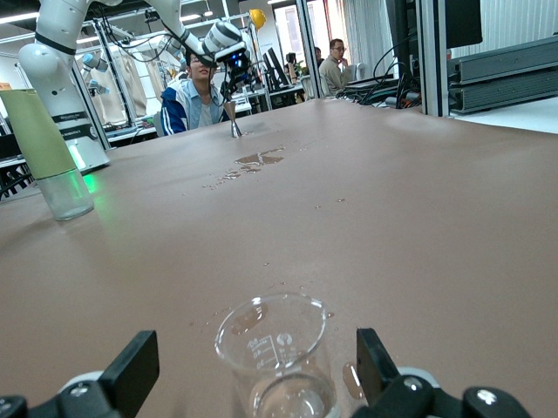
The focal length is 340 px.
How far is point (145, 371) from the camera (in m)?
0.13
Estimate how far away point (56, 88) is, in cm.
102.4
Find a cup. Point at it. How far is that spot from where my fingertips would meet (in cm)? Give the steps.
Where the fingertips would meet: at (258, 333), depth ≈ 16.4 cm
Cup: at (270, 339), depth ≈ 22.8 cm
Forward = object depth − fingertip depth = 22.8 − 16.4 = 6.4 cm
Right of the fingertips ≈ 0.4 cm
Down from the fingertips ≈ 2.8 cm
Distance = √(forward² + right² + down²) = √(6.4² + 0.4² + 2.8²) = 7.0 cm
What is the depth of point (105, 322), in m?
0.29
